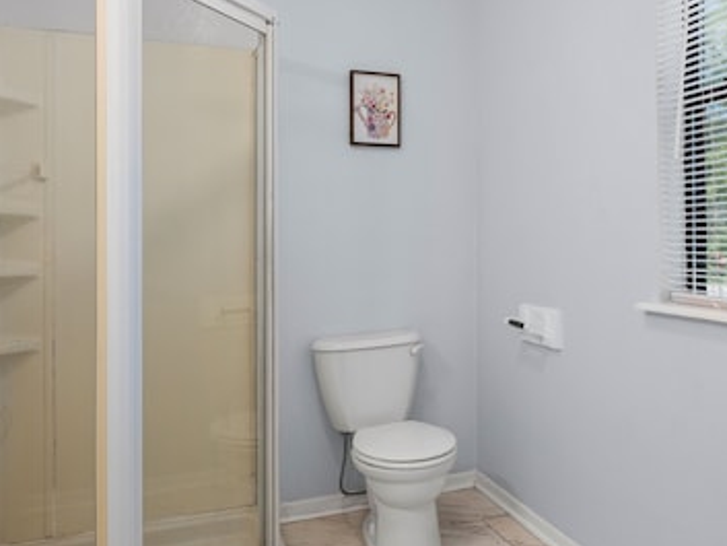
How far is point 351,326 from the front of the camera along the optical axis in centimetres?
275

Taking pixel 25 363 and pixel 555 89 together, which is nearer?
pixel 25 363

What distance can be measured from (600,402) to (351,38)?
178 cm

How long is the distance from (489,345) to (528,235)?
58cm

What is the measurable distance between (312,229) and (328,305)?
33cm

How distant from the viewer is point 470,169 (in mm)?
2867

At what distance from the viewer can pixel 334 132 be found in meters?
2.69

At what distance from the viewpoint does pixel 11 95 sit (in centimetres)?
164

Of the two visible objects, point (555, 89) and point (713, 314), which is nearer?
point (713, 314)

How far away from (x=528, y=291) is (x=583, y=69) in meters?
0.86

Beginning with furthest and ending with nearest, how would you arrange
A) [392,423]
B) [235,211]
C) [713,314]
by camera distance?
1. [392,423]
2. [235,211]
3. [713,314]

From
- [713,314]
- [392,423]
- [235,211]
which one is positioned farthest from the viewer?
[392,423]

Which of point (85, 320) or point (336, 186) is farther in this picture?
point (336, 186)

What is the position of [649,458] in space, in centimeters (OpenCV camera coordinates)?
(85, 55, 183)

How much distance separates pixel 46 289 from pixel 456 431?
73.2 inches

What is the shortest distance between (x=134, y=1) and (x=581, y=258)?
1.54 m

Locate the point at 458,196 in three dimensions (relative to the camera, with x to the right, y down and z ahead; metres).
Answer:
(0.44, -0.35, 2.86)

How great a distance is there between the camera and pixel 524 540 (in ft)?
7.82

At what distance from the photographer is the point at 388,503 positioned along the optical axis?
2.22 meters

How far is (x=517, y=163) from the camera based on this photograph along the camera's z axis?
99.5 inches

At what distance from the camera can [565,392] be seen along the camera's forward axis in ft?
7.35

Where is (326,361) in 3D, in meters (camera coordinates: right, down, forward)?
(-0.14, 0.35, 2.56)

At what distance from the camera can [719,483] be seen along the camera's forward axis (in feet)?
5.19
